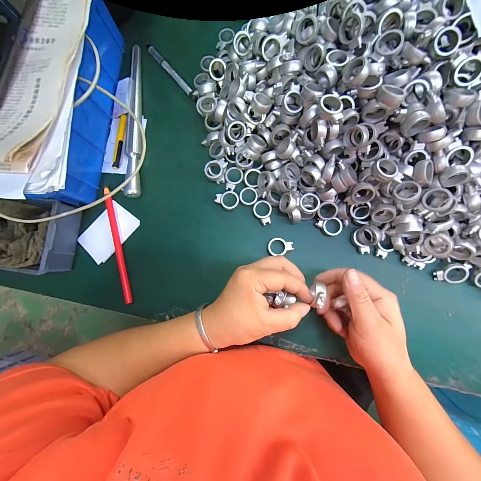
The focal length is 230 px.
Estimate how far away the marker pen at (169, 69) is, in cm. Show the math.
Opposite edges: (147, 45), (196, 99)
Physical size across the view ≈ 10.9 cm
Size in pixels = √((196 − 147)² + (99 − 45)²) = 73 px
Depth = focal length × physical size / size in pixels = 230 × 10.9 / 73 = 34.3 cm
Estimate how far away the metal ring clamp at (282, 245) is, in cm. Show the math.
Opposite edges: (267, 247), (293, 247)
Physical size across the view ≈ 3.7 cm
Size in pixels = 293 − 267 = 26 px
Depth = focal length × physical size / size in pixels = 230 × 3.7 / 26 = 32.7 cm
